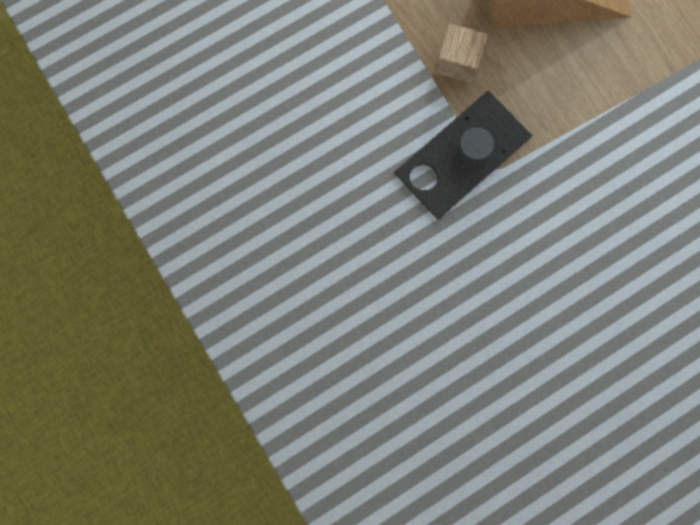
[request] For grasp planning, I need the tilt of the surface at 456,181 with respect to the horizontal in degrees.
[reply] 0°
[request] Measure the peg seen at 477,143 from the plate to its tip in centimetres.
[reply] 3.1 centimeters
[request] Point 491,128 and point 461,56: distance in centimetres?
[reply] 9.0 centimeters
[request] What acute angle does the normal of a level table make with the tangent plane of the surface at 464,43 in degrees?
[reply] 90°
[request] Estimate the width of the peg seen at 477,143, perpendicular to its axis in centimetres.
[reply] 3.7 centimeters
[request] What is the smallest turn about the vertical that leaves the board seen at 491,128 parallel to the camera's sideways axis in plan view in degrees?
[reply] 42°
